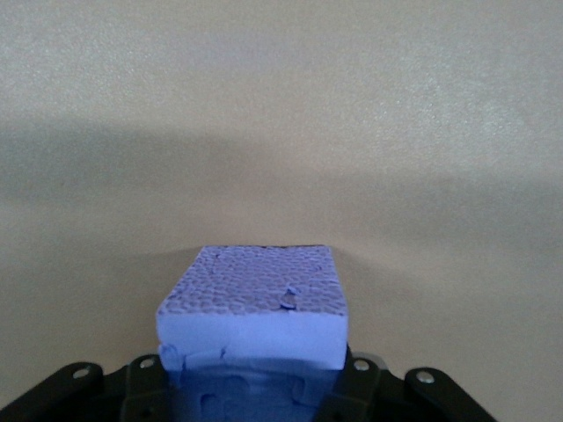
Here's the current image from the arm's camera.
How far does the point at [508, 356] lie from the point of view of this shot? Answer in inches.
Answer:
~7.0 inches
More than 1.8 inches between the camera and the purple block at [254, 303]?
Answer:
Yes
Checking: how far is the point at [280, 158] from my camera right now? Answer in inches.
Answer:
~5.9 inches
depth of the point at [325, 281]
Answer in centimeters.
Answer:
~12.4 centimeters
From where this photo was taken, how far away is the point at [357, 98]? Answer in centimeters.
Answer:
~14.5 centimeters
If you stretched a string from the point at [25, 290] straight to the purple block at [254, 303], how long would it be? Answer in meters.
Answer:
~0.125 meters
